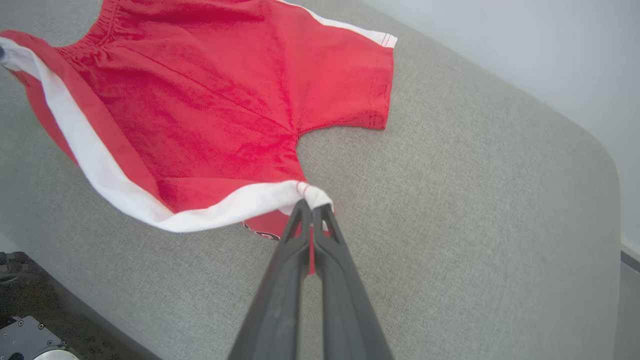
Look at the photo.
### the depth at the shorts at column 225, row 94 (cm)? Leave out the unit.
25

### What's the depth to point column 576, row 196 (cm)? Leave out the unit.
29

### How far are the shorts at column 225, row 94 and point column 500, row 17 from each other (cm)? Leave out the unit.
47

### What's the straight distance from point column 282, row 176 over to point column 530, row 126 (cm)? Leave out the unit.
34

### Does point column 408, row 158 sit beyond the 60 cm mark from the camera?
No

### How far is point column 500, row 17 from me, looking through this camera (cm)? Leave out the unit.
39

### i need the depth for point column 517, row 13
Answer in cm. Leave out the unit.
38

